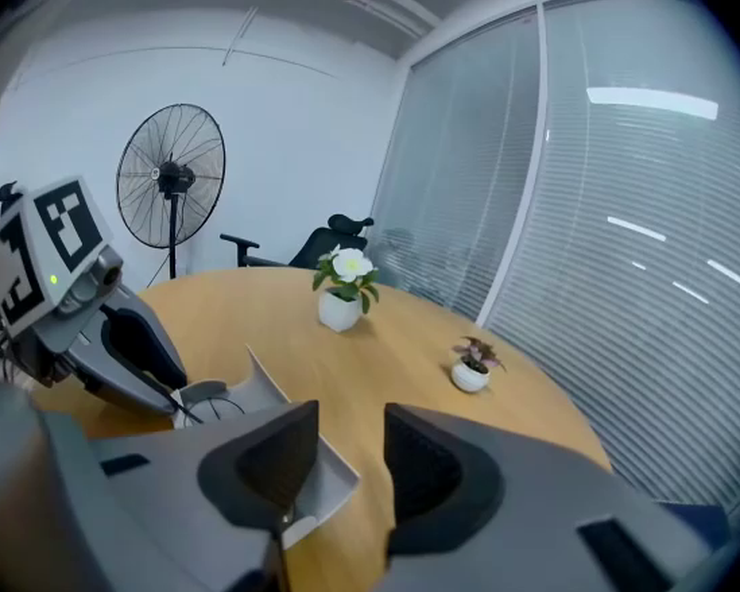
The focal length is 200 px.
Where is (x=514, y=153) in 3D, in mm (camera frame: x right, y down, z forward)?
(564, -551, 607)

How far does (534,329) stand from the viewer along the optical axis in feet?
1.82

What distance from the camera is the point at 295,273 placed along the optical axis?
667 mm

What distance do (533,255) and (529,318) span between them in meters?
0.21

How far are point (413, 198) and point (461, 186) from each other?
33.2 cm

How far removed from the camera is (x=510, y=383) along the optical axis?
37.1 cm

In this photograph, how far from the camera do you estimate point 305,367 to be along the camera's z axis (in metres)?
0.26

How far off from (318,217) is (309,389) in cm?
143.5

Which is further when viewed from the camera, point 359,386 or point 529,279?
point 529,279

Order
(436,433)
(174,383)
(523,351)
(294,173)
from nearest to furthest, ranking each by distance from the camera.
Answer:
(436,433)
(174,383)
(523,351)
(294,173)

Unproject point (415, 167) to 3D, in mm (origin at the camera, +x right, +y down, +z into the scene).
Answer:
(282, -766, 1097)

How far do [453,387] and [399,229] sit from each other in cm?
105.0

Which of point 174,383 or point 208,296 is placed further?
point 208,296

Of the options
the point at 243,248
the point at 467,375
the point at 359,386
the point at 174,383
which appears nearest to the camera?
the point at 174,383

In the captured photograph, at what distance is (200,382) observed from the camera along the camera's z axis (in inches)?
5.78

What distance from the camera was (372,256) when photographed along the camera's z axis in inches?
57.17

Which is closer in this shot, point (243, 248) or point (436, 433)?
point (436, 433)

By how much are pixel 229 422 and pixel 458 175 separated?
3.598ft

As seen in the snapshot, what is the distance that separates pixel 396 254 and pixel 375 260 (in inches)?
9.05

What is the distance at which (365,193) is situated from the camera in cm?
146.4

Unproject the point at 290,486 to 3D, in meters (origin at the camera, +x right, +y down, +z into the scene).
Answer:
(-0.033, 0.082, 0.063)

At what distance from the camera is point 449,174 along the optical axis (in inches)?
34.99

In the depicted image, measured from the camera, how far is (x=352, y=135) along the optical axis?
1304 mm
